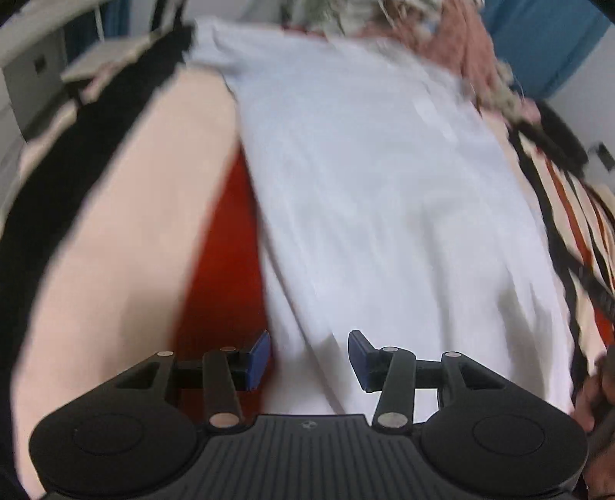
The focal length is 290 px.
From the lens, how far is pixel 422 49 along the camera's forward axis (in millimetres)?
828

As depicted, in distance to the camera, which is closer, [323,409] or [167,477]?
[167,477]

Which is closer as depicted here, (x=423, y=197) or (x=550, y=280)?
(x=423, y=197)

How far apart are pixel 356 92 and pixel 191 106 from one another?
247mm

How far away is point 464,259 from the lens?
307mm

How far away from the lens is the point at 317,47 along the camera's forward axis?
389mm

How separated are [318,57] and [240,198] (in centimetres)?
31.6

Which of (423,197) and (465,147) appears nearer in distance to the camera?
(423,197)

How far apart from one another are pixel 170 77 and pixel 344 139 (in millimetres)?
265

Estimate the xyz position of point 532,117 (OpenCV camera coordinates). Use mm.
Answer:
(1252, -851, 1085)

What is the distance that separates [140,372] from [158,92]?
0.367 m

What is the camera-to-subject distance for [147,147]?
25.2cm

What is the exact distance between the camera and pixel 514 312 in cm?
31.0

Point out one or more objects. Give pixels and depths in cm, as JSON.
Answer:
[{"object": "grey cloth", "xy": [377, 200], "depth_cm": 31.0}, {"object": "blanket", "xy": [227, 269], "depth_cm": 23.5}]

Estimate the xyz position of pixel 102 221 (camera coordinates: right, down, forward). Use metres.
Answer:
(-0.193, -0.043, 0.210)

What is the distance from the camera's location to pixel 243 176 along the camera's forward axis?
0.278 metres

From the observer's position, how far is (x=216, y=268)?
0.233 metres

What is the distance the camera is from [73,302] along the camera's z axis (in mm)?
176
